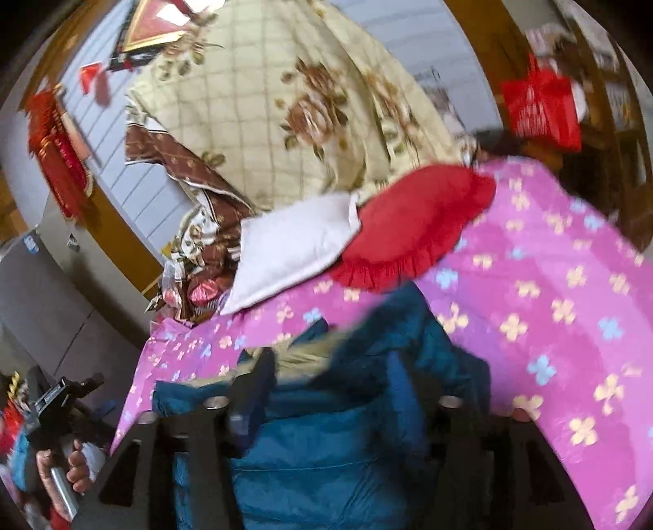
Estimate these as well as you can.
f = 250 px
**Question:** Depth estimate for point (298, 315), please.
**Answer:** 0.52 m

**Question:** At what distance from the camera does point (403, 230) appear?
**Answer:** 0.44 m

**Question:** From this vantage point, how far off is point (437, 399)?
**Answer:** 0.07 m

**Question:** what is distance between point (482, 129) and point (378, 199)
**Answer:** 0.73 m

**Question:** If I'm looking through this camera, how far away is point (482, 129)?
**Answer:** 0.74 m

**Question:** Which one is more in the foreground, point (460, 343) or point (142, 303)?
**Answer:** point (460, 343)

